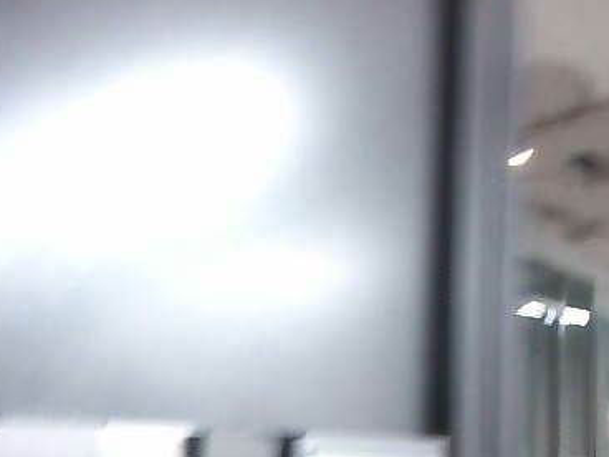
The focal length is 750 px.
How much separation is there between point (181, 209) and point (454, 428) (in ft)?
0.488

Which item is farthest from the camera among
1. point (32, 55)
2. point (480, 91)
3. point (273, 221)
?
point (480, 91)

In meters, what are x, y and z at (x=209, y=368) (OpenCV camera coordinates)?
(-0.027, 0.040, 0.213)

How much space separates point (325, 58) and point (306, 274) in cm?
8.3

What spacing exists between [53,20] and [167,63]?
38mm

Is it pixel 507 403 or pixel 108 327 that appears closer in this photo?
pixel 108 327

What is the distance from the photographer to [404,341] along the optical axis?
0.945 feet

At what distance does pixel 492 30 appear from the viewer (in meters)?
0.366

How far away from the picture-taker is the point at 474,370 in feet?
0.996

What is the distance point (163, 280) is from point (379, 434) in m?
0.107

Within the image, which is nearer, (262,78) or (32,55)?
(32,55)

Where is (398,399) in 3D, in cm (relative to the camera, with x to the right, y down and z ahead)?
(3.5, 6.4, 27.8)

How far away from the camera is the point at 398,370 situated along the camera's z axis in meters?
0.282

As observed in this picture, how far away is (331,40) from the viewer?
287mm

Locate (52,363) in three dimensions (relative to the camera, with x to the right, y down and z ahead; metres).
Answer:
(-0.060, 0.032, 0.176)

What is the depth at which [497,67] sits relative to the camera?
1.195 feet

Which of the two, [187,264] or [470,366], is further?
[470,366]

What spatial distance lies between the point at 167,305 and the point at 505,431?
0.564ft

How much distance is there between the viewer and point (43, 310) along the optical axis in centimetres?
17.7

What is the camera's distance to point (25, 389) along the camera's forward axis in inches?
6.68

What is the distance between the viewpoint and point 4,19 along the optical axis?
0.180m

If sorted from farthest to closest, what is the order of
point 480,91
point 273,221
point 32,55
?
point 480,91, point 273,221, point 32,55

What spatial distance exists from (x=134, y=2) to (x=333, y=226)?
10.0 cm
